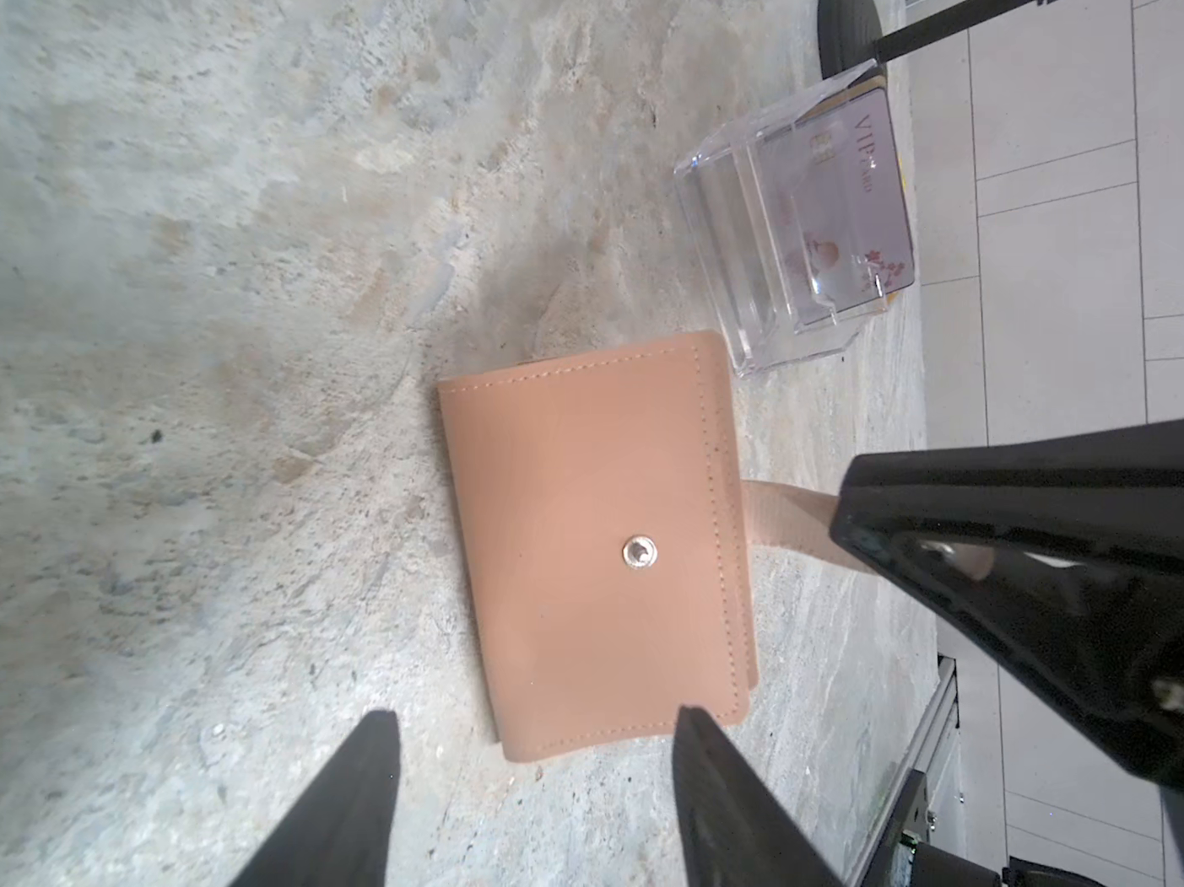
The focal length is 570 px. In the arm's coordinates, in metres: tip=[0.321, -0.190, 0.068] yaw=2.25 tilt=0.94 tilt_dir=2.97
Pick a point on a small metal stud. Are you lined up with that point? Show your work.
Small metal stud: at (638, 551)
Where the gripper would land if lowered vertically: (353, 656)
Offset right in the image ≈ 0.065 m
Offset up in the image ≈ 0.020 m
Image right, in the arm's axes = (cos(yaw), sin(yaw)) = (cos(2.25), sin(2.25)) = (-0.628, 0.778)
Image up, in the arm's axes = (-sin(yaw), cos(yaw)) = (-0.778, -0.628)
Move = offset right × image right + offset up × image up = 0.065 × (-0.628, 0.778) + 0.020 × (-0.778, -0.628) = (-0.056, 0.038) m
Goal = tip + move = (0.321, -0.190) + (-0.056, 0.038) = (0.265, -0.152) m
Length of the move = √((-0.056)² + 0.038²) = 0.068 m
Lined up (within 0.02 m)? 0.068 ≥ 0.02, so no
